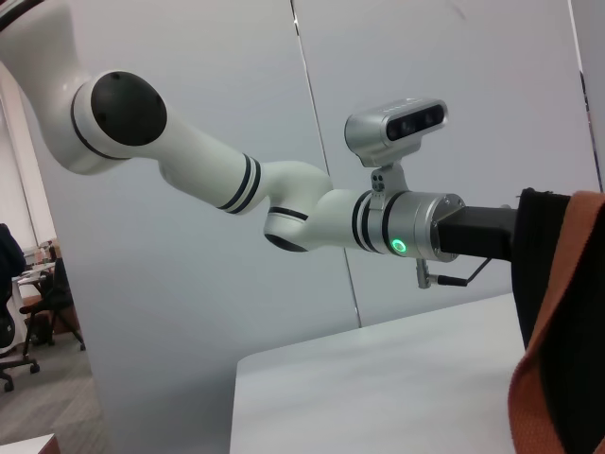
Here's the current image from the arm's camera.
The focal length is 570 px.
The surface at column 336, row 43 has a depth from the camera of 33.1 inches.
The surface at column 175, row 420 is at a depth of 33.7 inches.
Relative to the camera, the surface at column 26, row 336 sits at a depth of 147.6 inches.
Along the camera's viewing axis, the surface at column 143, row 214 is 32.9 inches out.
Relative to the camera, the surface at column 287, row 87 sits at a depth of 33.0 inches.
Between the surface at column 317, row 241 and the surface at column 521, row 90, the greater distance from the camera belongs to the surface at column 521, row 90.
